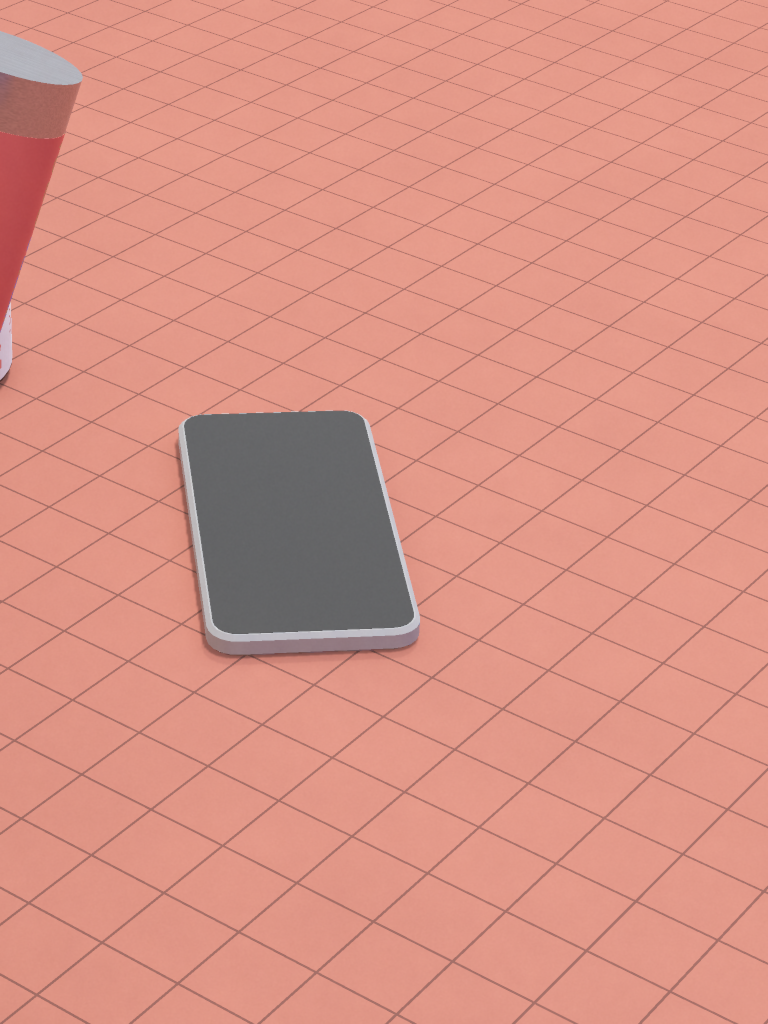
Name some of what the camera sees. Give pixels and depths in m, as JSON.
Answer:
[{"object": "phone", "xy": [294, 534], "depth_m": 0.894}]

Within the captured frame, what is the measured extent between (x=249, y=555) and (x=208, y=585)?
2.2 cm

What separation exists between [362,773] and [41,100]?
22.9 cm

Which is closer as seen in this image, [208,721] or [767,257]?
[208,721]

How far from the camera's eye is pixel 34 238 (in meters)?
1.089

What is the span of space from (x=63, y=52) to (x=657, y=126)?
0.918ft

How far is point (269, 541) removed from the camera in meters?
0.889

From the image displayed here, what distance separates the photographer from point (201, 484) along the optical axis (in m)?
0.918

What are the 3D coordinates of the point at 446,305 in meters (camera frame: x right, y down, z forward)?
(0.025, -0.081, 1.056)

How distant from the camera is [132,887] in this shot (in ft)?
2.459

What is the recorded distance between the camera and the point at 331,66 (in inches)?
49.43

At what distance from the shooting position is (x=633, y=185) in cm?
115.9

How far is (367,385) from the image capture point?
999 millimetres

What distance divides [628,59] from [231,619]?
1.719 feet

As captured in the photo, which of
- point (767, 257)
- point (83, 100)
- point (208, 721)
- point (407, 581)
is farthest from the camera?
point (83, 100)

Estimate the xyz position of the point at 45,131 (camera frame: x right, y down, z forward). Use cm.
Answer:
(-8.8, -9.9, 69.4)

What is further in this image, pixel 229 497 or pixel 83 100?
pixel 83 100

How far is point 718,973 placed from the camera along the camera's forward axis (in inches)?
28.75
